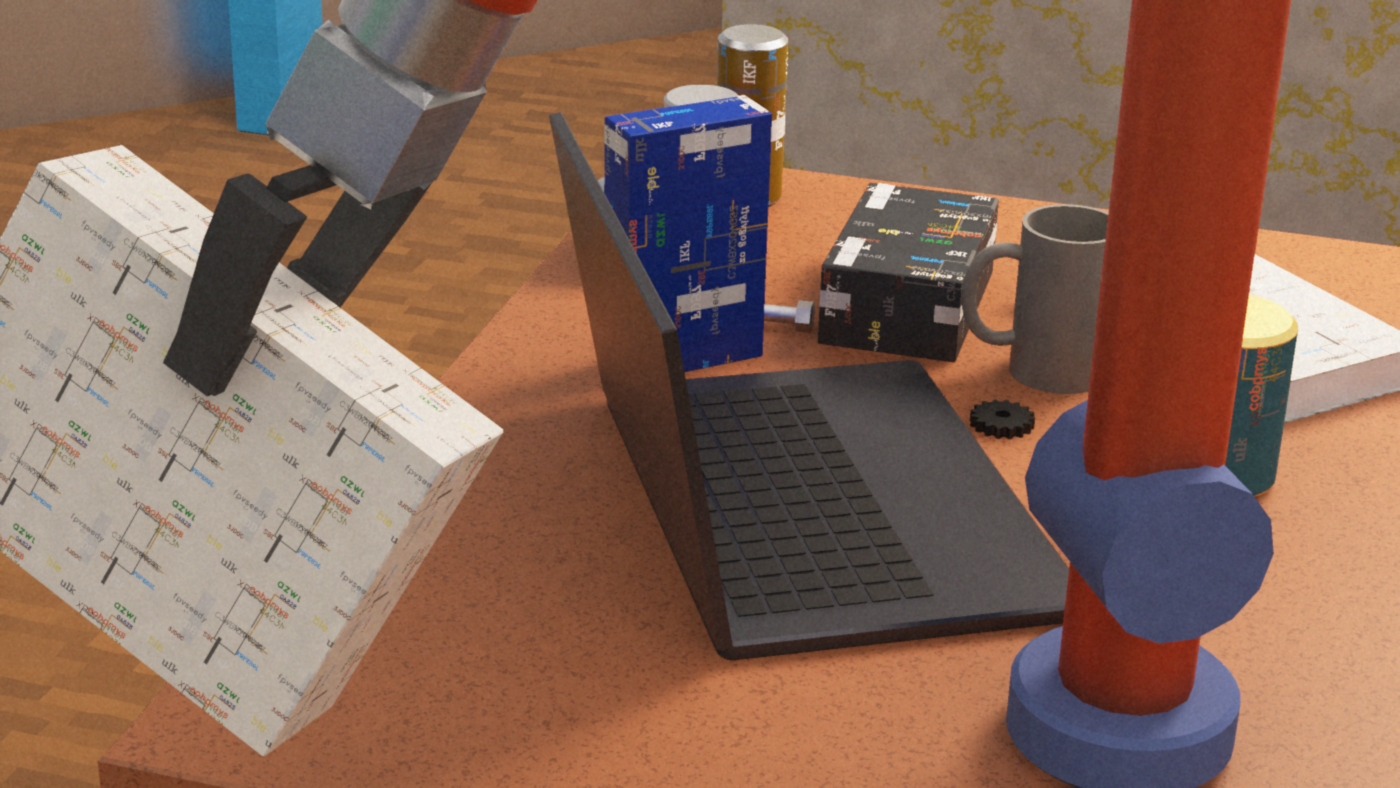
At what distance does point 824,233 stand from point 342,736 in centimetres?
71.7

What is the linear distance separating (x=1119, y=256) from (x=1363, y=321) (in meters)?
0.58

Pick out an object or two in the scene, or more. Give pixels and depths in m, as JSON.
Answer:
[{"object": "box", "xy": [905, 271], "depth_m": 1.580}]

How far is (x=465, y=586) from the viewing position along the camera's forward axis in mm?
1323

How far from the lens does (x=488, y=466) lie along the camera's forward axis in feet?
4.75

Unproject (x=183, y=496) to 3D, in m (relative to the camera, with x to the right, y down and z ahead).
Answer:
(-0.213, 0.042, 0.977)

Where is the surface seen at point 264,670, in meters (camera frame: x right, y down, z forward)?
(-0.181, 0.115, 0.983)

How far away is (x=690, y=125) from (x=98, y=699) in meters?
1.32

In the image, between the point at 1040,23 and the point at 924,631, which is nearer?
the point at 924,631

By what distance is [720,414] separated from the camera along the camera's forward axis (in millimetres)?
1489

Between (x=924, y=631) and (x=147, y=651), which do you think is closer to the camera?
(x=147, y=651)

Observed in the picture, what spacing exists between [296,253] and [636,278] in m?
2.46

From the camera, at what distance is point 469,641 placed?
1273 millimetres

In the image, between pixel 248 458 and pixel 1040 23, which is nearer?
pixel 248 458

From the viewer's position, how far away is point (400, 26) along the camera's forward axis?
0.89m

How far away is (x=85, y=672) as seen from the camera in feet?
8.47

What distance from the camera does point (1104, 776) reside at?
1154 mm

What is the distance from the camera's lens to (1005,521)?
4.523ft
